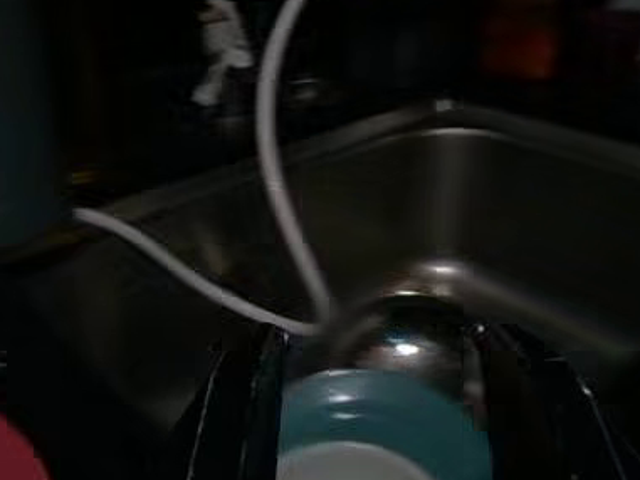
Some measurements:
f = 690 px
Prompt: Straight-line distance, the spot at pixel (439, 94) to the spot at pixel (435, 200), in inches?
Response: Around 5.1 inches

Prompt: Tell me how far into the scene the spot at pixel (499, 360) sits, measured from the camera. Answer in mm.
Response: Around 99 millimeters

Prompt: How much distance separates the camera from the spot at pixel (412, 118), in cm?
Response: Around 75.2 centimeters

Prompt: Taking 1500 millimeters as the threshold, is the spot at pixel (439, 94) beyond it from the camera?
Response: Nope

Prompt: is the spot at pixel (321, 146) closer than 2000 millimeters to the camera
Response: Yep

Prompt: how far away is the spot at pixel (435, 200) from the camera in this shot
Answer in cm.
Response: Around 76.2 centimeters

